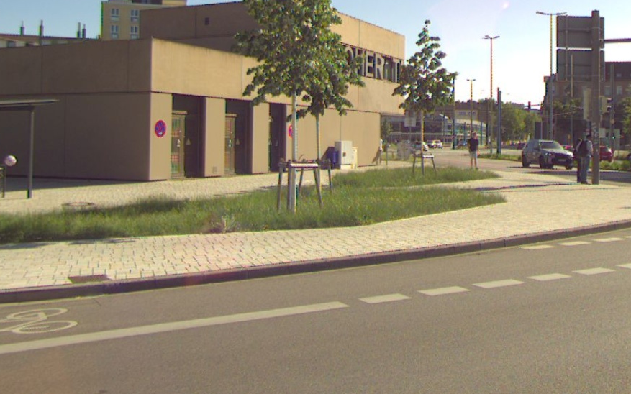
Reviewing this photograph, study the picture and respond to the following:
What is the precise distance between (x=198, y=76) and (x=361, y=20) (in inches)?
560

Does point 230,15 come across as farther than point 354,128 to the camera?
No

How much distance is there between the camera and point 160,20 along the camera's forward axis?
34.7m

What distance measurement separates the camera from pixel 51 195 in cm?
1883

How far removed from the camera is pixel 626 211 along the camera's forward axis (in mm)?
12646

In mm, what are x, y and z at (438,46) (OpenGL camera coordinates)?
(4666, 5463, -26082)

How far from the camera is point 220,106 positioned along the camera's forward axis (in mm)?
26927

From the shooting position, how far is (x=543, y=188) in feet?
64.5

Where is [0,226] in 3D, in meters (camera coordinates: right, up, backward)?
(-4.86, -0.42, -11.57)

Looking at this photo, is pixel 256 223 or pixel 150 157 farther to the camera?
pixel 150 157

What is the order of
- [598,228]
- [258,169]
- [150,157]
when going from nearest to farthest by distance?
[598,228] → [150,157] → [258,169]

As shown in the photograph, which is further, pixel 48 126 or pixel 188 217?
pixel 48 126

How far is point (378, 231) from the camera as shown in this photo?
10.5 meters

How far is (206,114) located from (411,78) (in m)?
7.77

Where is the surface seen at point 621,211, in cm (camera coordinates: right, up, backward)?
(560, -27, -1266)

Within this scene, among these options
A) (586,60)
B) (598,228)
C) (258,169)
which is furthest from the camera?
(258,169)

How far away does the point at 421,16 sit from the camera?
25.6 meters

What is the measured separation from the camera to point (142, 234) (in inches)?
431

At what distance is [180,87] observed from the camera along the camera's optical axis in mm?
24911

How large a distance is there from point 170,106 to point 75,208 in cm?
982

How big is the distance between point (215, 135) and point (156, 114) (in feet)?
10.7

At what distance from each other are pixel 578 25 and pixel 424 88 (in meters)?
6.20

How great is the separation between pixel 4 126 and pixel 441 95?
52.6ft
